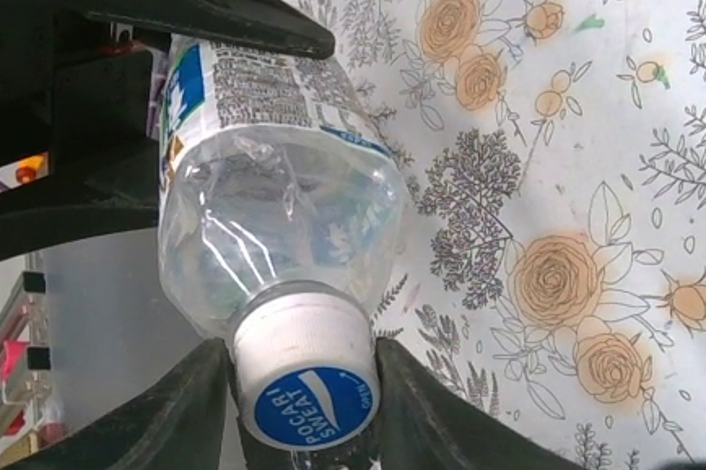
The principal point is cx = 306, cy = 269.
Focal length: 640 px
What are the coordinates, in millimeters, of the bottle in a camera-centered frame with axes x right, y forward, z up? (-6, 155, 20)
